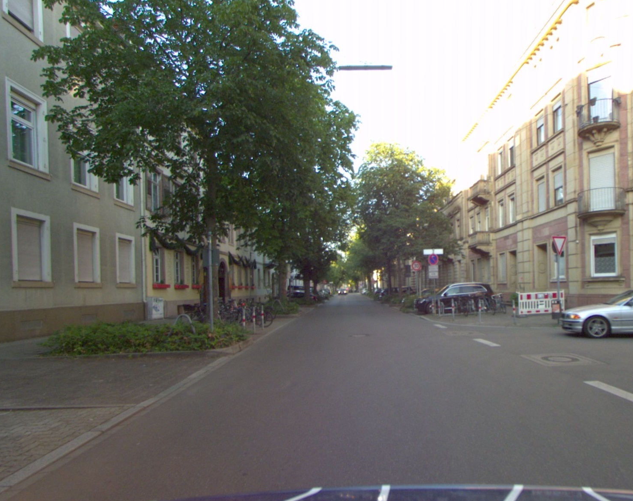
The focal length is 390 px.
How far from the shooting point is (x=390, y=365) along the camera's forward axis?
7726mm

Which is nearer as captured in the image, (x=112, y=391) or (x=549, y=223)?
(x=112, y=391)

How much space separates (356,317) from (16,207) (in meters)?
14.4

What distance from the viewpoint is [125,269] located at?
18.9 metres

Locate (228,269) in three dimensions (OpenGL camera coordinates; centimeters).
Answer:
(-656, -163, -3324)

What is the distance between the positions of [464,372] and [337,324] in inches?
450

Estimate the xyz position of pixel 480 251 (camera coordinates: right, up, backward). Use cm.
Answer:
(1228, -2, -2731)

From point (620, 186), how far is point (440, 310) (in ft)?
30.1

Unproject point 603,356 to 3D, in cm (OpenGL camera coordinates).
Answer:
(632, -227, -742)

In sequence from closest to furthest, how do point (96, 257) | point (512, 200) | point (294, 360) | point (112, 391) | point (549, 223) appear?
point (112, 391)
point (294, 360)
point (96, 257)
point (549, 223)
point (512, 200)

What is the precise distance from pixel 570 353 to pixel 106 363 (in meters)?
10.6

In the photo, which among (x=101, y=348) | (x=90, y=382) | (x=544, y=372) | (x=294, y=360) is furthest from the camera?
(x=101, y=348)

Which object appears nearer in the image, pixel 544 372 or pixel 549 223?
pixel 544 372

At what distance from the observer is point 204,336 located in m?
10.0

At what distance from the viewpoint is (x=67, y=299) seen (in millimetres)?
14960

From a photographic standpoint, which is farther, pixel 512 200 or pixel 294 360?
pixel 512 200

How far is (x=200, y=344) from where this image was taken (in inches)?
381

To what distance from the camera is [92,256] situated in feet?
54.8

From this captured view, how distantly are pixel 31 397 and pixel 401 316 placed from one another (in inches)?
695

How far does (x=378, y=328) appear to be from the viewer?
1513 cm

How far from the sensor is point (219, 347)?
32.4 feet

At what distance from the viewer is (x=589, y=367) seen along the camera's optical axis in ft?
22.0

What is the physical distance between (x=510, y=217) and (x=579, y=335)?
614 inches
